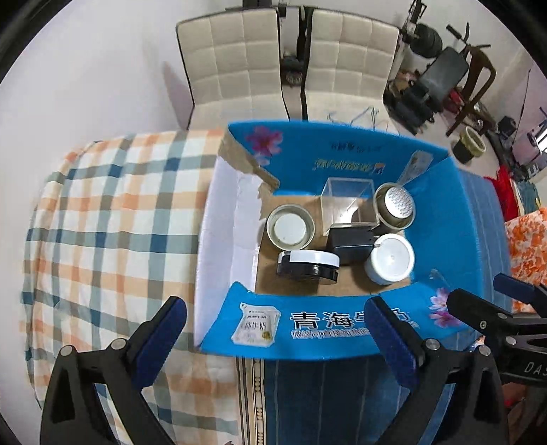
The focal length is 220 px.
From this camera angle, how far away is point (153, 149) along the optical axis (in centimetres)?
37.7

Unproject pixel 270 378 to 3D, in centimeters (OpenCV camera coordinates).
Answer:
(-0.4, 21.5, 24.2)

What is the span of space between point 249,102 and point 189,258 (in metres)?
0.85

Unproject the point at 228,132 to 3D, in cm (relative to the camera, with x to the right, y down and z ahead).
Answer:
(-5.6, -11.3, 25.1)

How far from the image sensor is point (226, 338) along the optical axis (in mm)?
181

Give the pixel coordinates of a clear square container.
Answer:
(347,206)

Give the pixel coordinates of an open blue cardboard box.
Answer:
(318, 321)

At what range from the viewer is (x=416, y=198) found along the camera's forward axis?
301 mm

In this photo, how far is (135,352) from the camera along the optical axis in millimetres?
55

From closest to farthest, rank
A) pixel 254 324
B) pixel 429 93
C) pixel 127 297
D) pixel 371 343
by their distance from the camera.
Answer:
1. pixel 371 343
2. pixel 254 324
3. pixel 127 297
4. pixel 429 93

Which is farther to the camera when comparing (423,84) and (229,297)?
(423,84)

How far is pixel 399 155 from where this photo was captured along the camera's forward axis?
26.7cm

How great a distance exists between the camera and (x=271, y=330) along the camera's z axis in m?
0.20

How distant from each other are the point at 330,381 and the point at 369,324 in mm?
230

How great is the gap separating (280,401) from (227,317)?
6.30 inches

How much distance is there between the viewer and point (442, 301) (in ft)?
0.72

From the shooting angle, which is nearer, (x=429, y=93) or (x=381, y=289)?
(x=381, y=289)

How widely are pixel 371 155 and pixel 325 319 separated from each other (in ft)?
0.75

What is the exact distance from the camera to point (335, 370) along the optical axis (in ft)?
0.81
